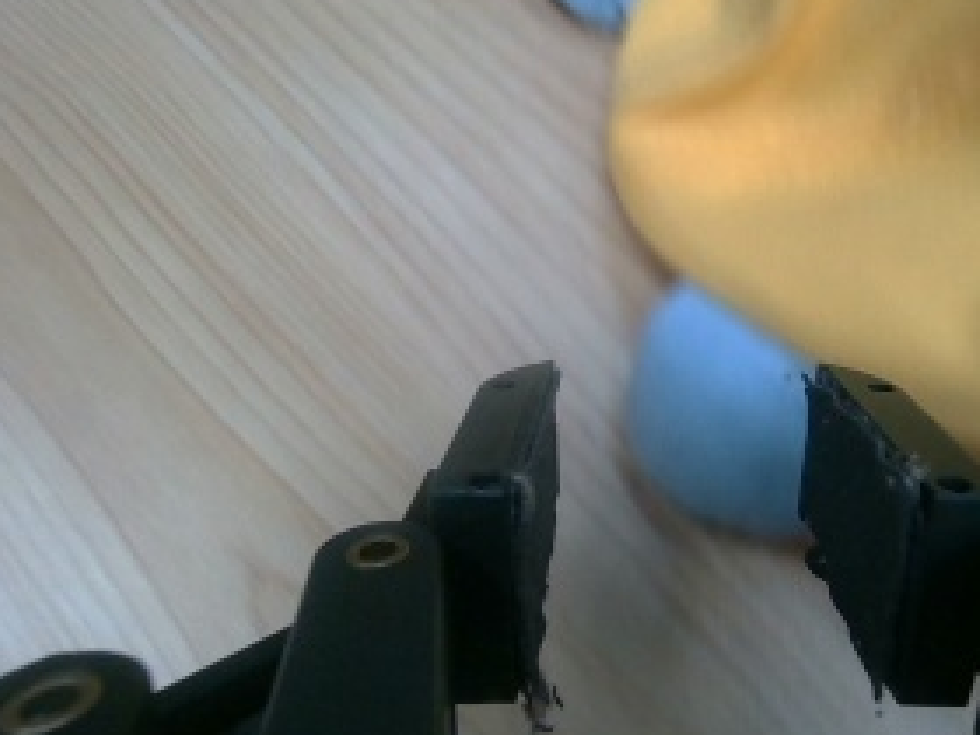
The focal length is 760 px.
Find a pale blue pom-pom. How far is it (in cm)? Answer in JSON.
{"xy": [715, 421], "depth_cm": 12.0}
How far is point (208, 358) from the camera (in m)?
0.13
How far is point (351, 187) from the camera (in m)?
0.15
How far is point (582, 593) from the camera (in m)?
0.12
